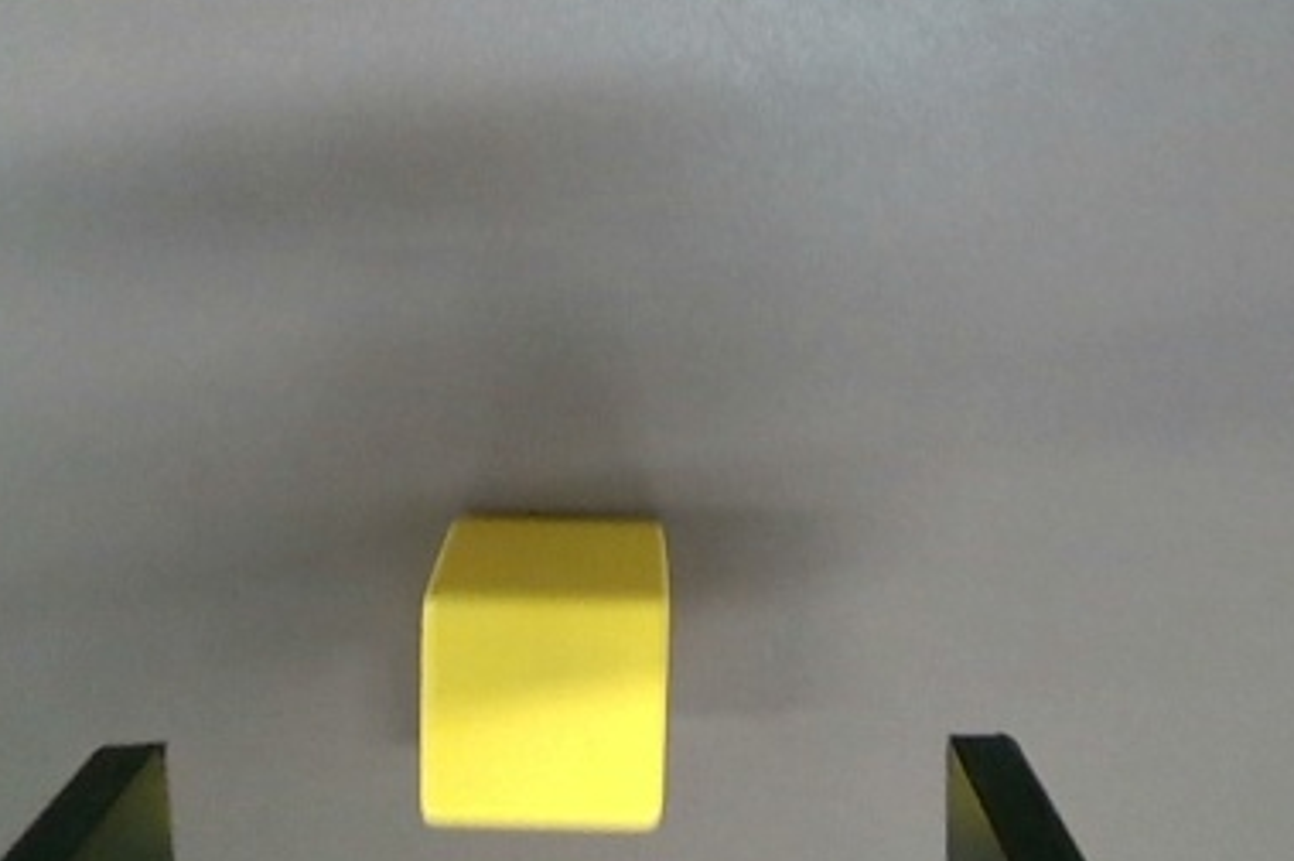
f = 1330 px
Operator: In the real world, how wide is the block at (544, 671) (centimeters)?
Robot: Looks like 4.9 cm.
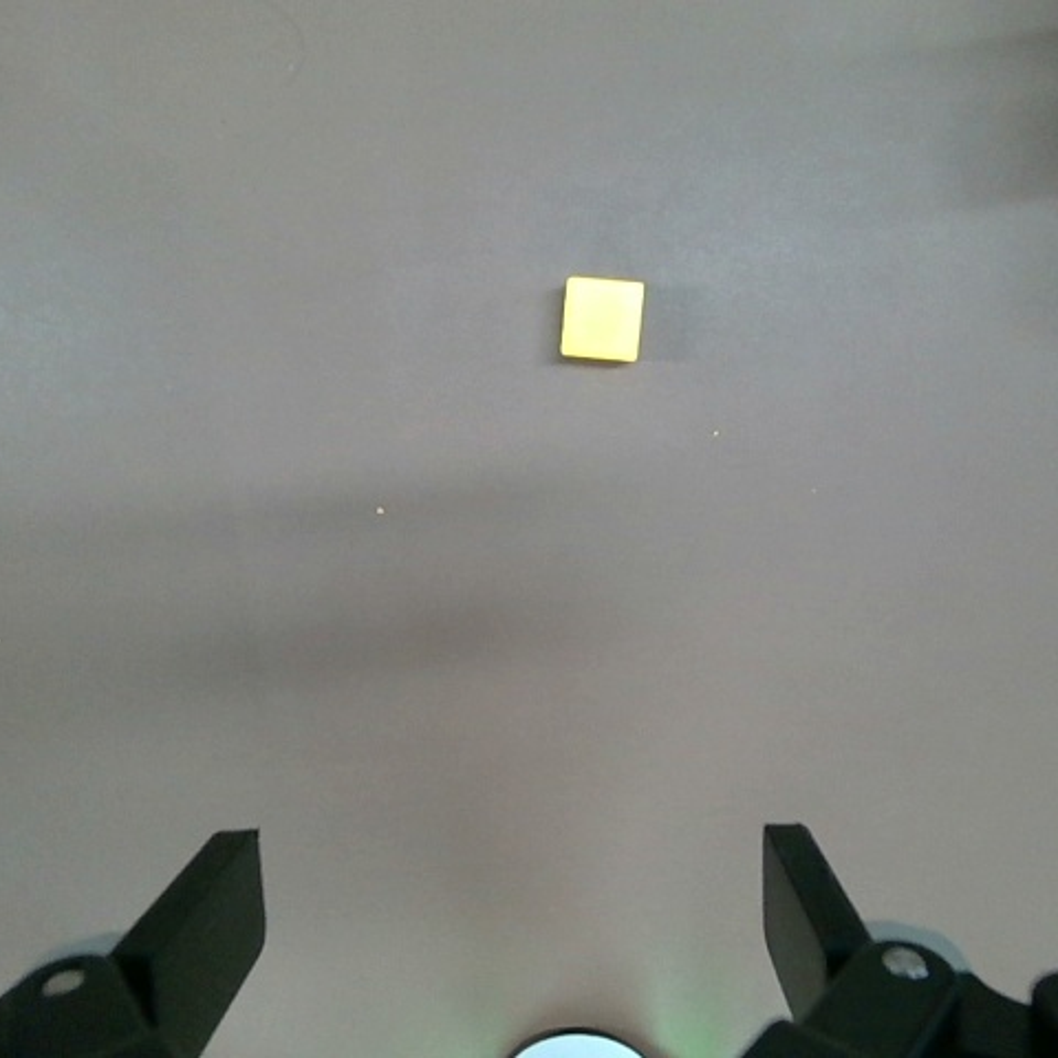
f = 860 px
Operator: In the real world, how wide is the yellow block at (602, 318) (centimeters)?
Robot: Looks like 5.3 cm.
